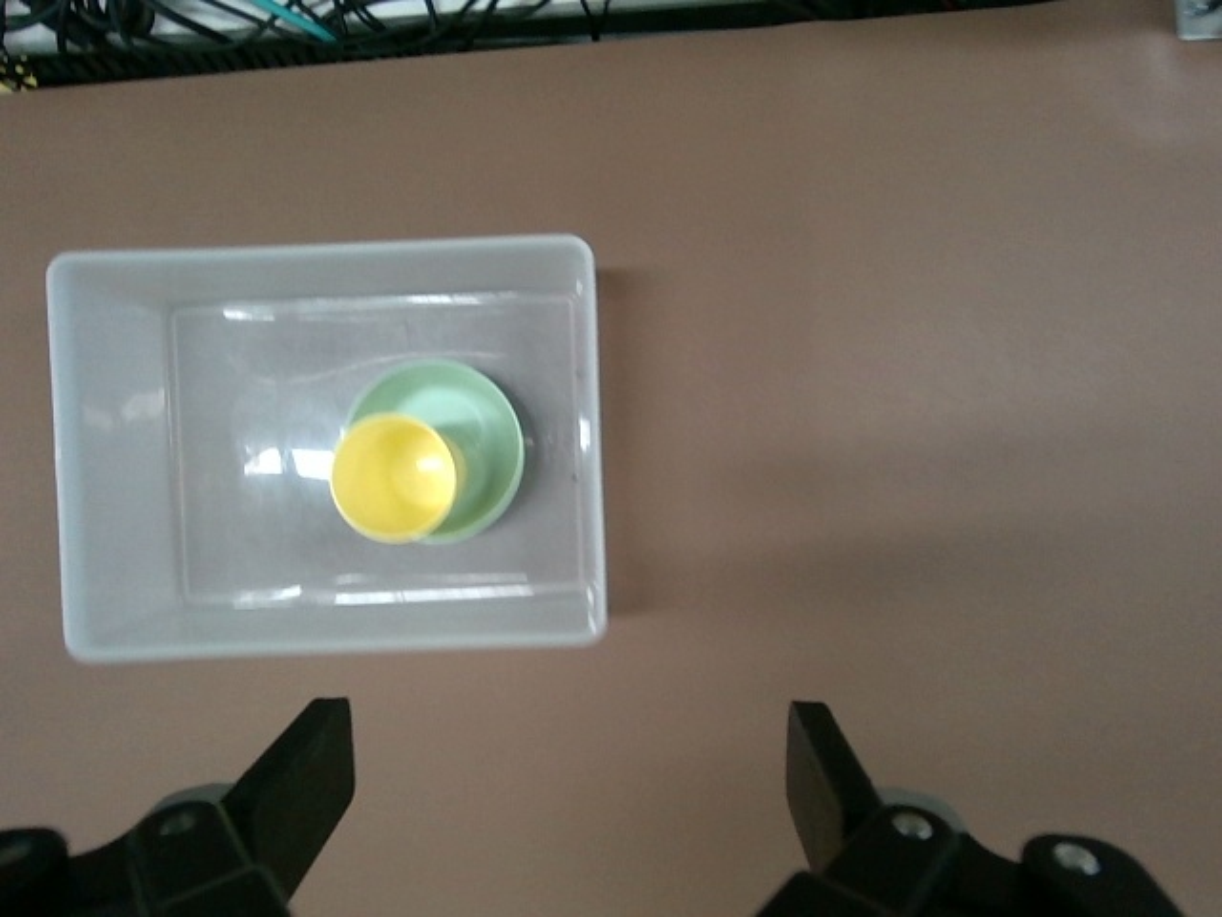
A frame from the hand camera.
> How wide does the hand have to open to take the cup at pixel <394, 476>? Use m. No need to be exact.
0.07 meters
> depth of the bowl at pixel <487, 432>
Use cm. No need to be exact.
54 centimeters
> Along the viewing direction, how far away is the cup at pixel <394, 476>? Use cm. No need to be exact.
46 centimeters
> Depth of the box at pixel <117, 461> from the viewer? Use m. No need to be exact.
0.48 meters
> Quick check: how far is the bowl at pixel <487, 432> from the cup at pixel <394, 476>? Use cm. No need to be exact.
9 centimeters
